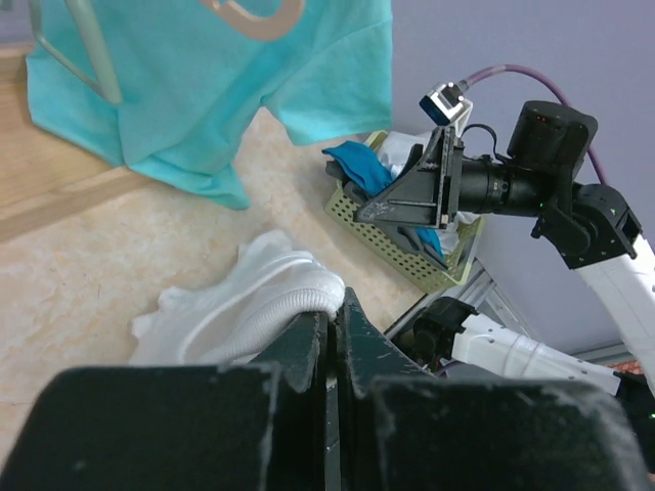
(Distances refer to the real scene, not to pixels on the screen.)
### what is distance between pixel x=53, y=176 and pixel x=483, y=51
71.1 cm.

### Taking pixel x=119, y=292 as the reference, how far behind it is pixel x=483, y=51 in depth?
17.0 cm.

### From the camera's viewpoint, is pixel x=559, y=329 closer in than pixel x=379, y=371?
No.

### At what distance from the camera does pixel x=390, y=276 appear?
76.0 cm.

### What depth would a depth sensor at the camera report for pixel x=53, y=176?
54.5 cm.

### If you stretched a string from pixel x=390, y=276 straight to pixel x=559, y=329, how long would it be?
39.2 cm.

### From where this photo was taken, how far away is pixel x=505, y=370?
53.3 cm.

